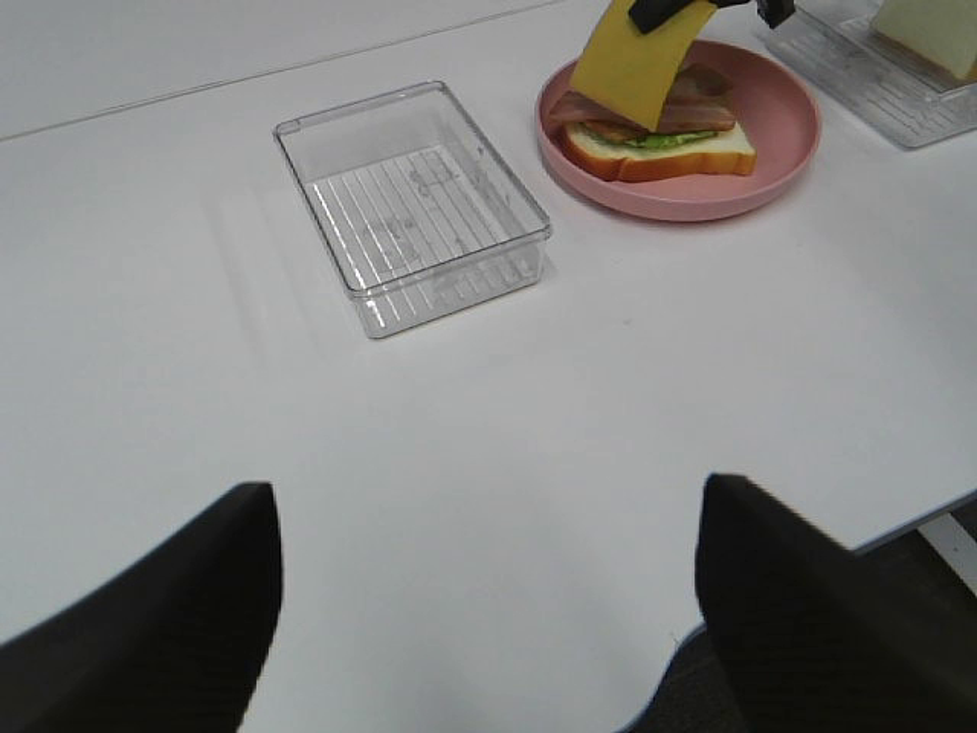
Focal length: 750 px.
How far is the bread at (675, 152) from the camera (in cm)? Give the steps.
True span ≈ 13.5 cm
Edges: (565, 151), (754, 153)
Span in the image = √((754 − 565)² + (153 − 151)²) = 189 px
Distance from the camera = focal length × true span ÷ span in the image = 750 × 13.5 ÷ 189 = 53.6 cm
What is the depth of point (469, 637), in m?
0.351
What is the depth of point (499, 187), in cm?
52.1
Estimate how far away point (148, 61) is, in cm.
70.0
